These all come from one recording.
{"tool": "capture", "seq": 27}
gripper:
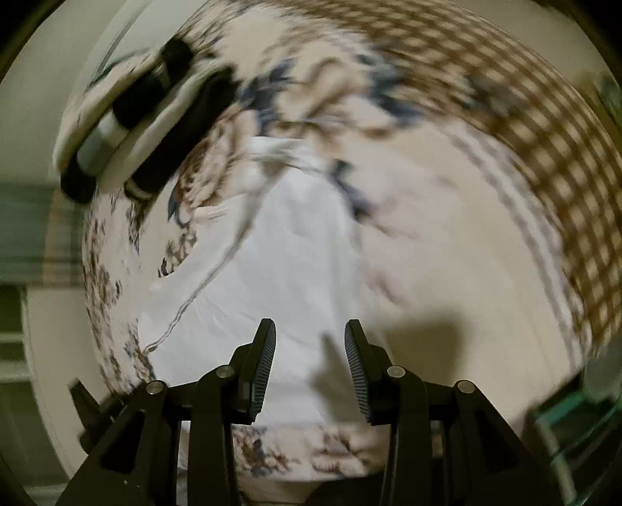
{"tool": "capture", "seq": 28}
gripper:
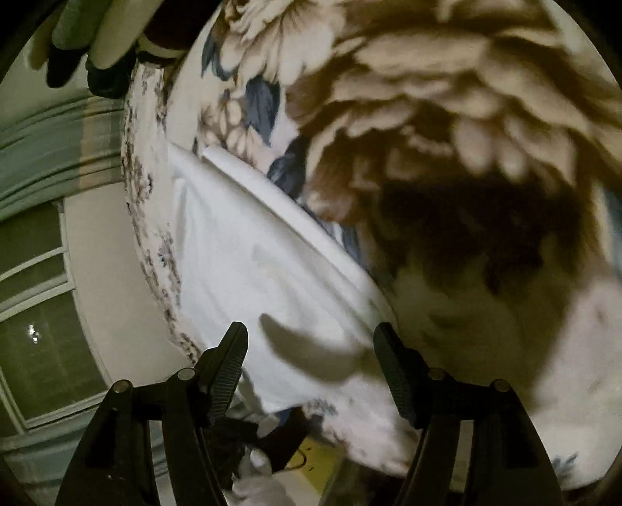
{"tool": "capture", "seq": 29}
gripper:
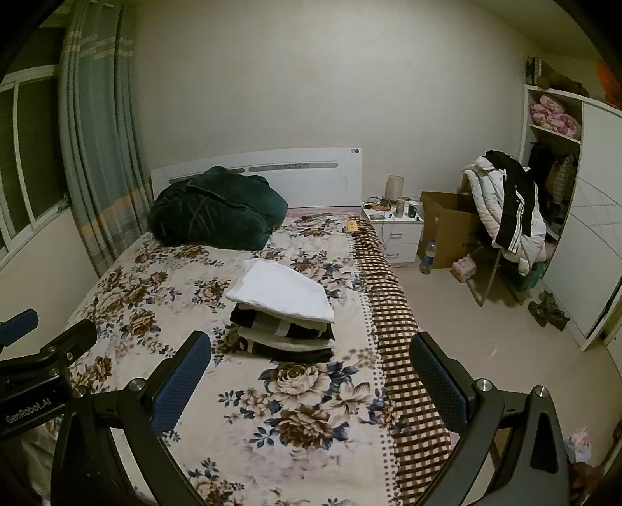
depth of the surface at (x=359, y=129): 157.2 centimeters
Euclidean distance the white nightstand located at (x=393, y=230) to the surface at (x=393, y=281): 78.2 centimeters
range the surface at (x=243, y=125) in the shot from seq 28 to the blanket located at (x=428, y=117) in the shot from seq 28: 13.2 centimeters
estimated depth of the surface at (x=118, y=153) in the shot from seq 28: 128.8 centimeters
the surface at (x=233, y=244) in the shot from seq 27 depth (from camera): 28.6 centimeters
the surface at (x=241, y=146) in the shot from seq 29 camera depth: 161.5 centimeters
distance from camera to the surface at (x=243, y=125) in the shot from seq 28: 15.1 centimeters
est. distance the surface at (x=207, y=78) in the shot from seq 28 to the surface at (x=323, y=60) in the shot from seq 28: 15.5 centimeters
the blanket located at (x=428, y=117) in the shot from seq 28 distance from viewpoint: 7.2 centimeters
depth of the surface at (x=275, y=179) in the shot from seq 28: 14.6 centimeters
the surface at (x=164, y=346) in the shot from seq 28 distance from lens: 144.3 centimeters
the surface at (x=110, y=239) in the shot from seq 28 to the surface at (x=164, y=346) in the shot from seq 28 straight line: 87.4 centimeters
